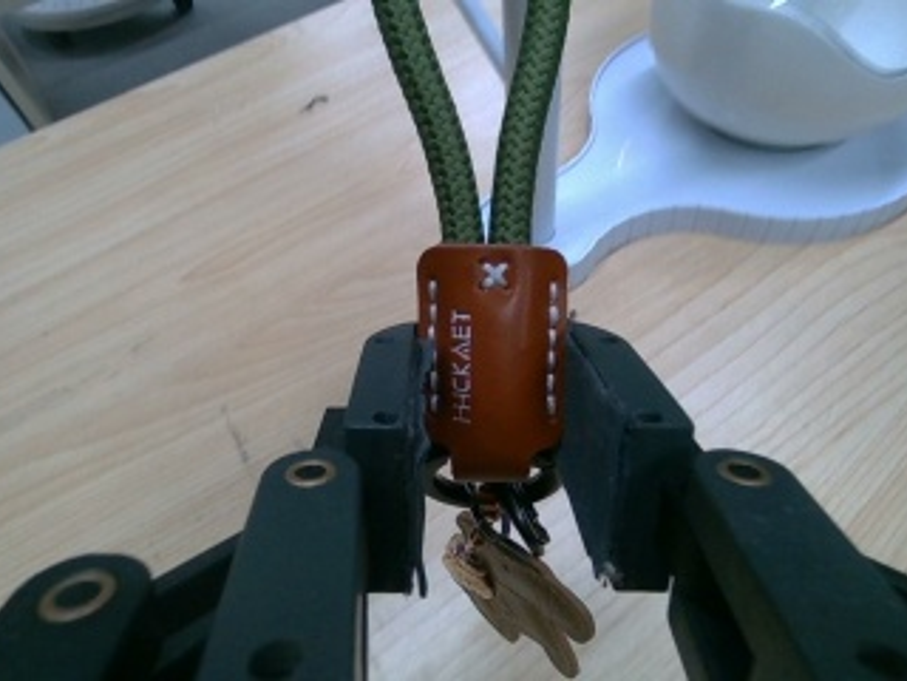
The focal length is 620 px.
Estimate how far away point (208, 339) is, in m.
0.278
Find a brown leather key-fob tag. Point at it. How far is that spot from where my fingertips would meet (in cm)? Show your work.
Where the fingertips would meet: pixel (480, 381), depth ~ 11.4 cm
Brown leather key-fob tag: pixel (491, 288), depth ~ 8.7 cm
Forward = object depth - fingertip depth = 8.7 - 11.4 = -2.7 cm
Right of the fingertips ~ -0.1 cm
Down from the fingertips ~ -1.5 cm
Total distance = sqrt(forward**2 + right**2 + down**2) = sqrt((-2.7)**2 + (-0.1)**2 + (-1.5)**2) = 3.1 cm
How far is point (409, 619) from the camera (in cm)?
20.3
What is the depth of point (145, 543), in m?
0.226
